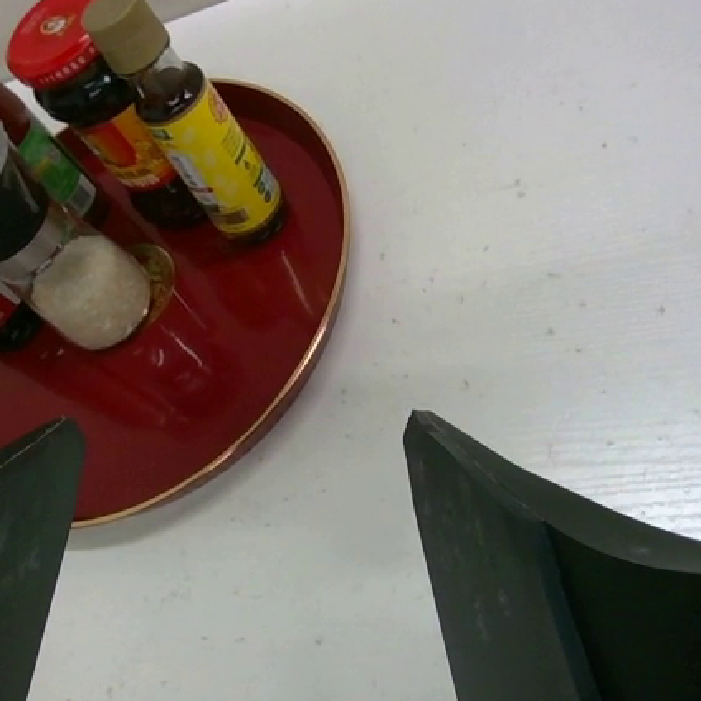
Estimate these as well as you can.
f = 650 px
(1) Align with the red-lidded jar: left or right? Use a full sentence.
Solution: With respect to the fingers, the red-lidded jar is located on the left.
(2) how much further forward from fingertips to the round red tray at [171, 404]
Use a full sentence.
Solution: Depth-wise, along the approach, the round red tray lies in front of the fingers by 12.2 cm.
(3) Tell me how much farther the gripper must advance to line up with the yellow brown-capped bottle at [182, 108]. Use a full sentence.
Solution: The approach depth from the fingertips to the yellow brown-capped bottle at [182, 108] is about 19.2 cm.
(4) How far is the red-lidded jar beyond where the jaws currently end, along the gripper axis? Use a full sentence.
Solution: For the fingertips to be even with the red-lidded jar, the arm must advance 21.5 cm.
(5) How far must the arm move sideways so the gripper is aligned with the yellow brown-capped bottle at [182, 108]? Use a full sentence.
Solution: The off-center distance of the yellow brown-capped bottle at [182, 108] from the gripper centerline is 3.1 cm left.
